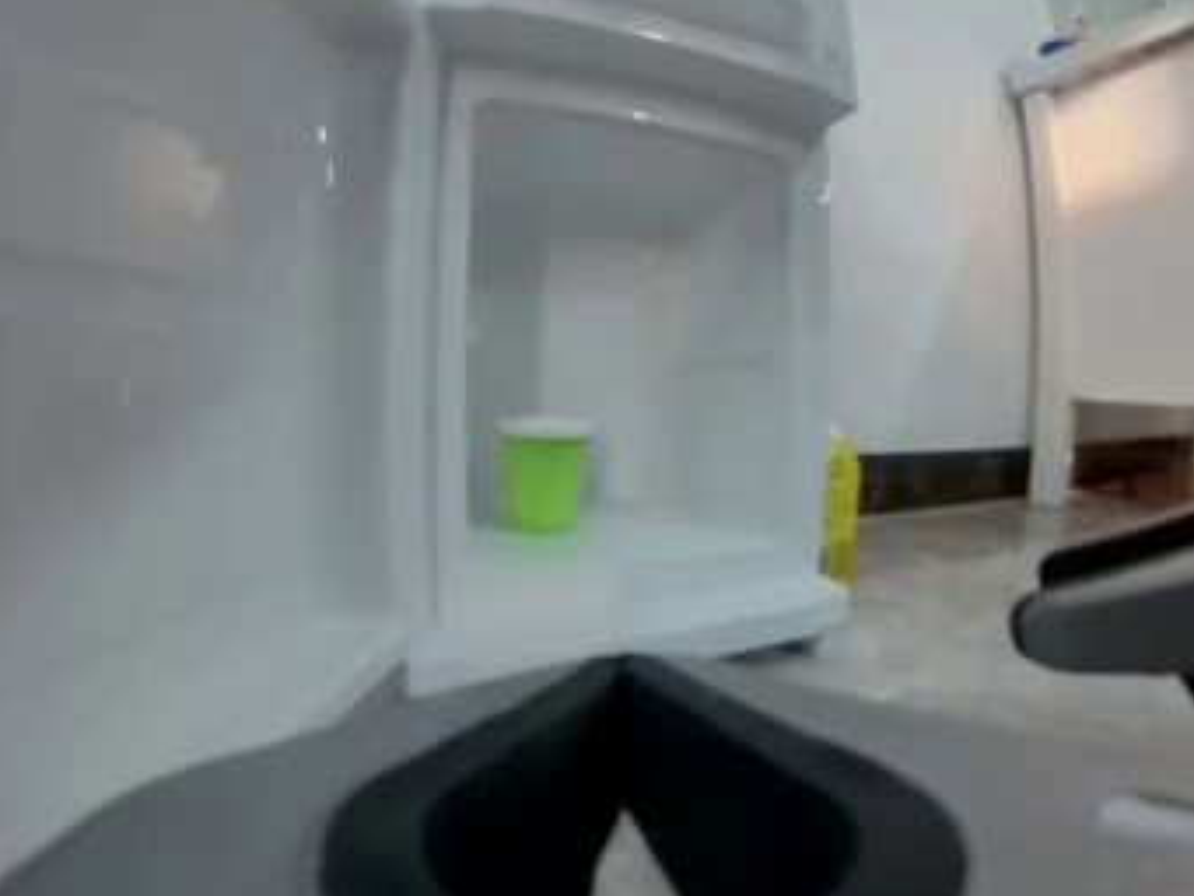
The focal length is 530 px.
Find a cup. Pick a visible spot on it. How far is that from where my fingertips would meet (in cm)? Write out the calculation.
Where the fingertips would meet: at (635, 639), depth: about 11.0 cm
Cup: at (544, 477), depth: about 36.6 cm
Ahead = object depth - fingertip depth = 36.6 - 11.0 = 25.6 cm
Right of the fingertips: about -4.6 cm
Down from the fingertips: about 0.4 cm
Total distance = sqrt(ahead^2 + right^2 + down^2) = sqrt(25.6^2 + (-4.6)^2 + 0.4^2) = 26.0 cm
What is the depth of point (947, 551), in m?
0.569
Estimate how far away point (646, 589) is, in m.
0.326
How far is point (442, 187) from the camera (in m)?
0.281
